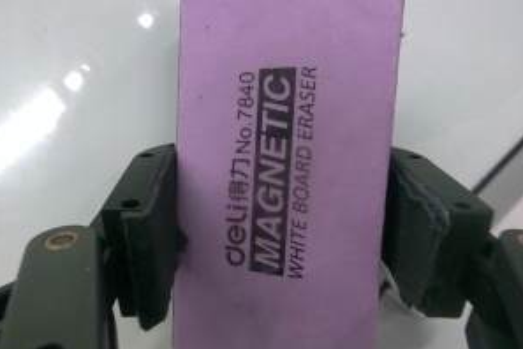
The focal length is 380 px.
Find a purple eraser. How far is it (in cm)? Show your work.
Pixel: (289, 60)
Endpoints: (179, 202), (383, 210)
Apparent span = √((383 − 179)² + (210 − 202)²) = 204 px
Actual span ≈ 5.2 cm
Distance from the camera = focal length × actual span / apparent span = 380 × 5.2 / 204 = 9.7 cm
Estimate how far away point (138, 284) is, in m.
0.082
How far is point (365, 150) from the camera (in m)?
0.089
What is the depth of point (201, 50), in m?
0.098
